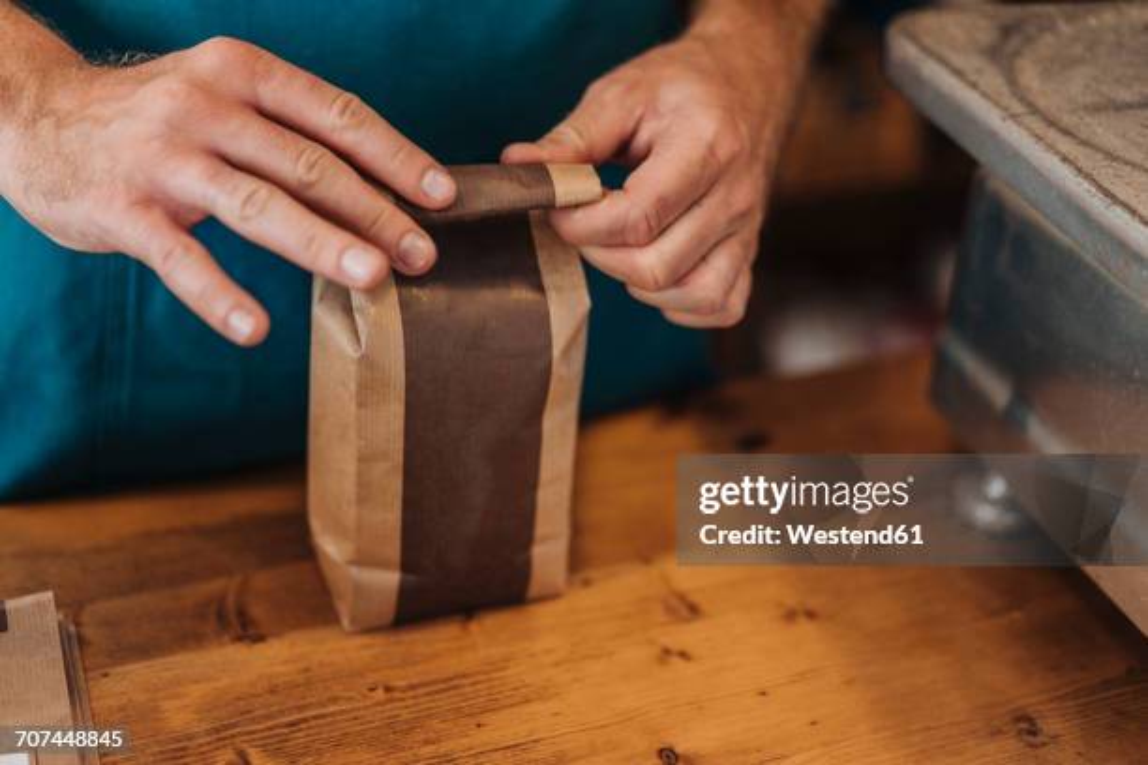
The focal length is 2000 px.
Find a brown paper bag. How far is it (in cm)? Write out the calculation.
Position in the image: (451, 409)
Edge pixels: (391, 623), (518, 165)
Apparent size = sqrt((518 - 391)**2 + (623 - 165)**2) = 475 px
Real size ~ 18.5 cm
Depth = focal length * real size / apparent size = 2000 * 18.5 / 475 = 77.9 cm
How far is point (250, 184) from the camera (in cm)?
71.5
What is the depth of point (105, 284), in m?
0.86
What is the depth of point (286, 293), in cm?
88.1
